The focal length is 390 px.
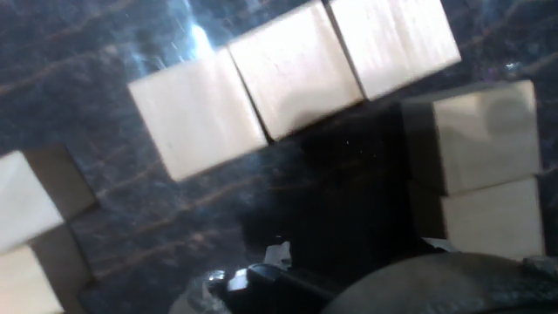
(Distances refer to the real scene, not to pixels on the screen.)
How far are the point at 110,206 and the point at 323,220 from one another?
0.16 meters

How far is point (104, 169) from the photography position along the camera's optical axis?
28.0cm

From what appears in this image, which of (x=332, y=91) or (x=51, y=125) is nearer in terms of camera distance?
(x=332, y=91)

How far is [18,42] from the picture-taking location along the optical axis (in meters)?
0.26

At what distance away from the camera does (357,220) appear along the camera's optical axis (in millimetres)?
300

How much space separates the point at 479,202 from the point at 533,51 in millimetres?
130

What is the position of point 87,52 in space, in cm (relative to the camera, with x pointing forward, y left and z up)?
(26.7, 13.3, 7.2)

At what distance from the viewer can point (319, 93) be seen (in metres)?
0.22

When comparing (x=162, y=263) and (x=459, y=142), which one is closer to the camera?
(x=459, y=142)

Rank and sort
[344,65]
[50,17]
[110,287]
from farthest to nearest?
[110,287]
[50,17]
[344,65]

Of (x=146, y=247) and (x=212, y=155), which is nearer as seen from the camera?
(x=212, y=155)

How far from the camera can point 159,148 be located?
223mm

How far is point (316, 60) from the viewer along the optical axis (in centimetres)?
22.1

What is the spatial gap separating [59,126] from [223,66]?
0.14 meters

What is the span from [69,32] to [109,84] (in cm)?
4.1

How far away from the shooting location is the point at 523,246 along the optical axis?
24.9cm

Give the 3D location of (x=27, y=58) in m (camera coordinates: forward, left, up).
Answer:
(0.265, 0.173, 0.068)

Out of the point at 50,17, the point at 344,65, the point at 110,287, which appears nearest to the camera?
the point at 344,65

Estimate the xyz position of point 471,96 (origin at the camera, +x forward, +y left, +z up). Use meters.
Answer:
(0.231, -0.109, 0.037)

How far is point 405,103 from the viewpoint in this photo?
0.907 ft

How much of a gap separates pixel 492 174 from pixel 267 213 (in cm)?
15.2

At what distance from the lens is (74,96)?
27.1 cm
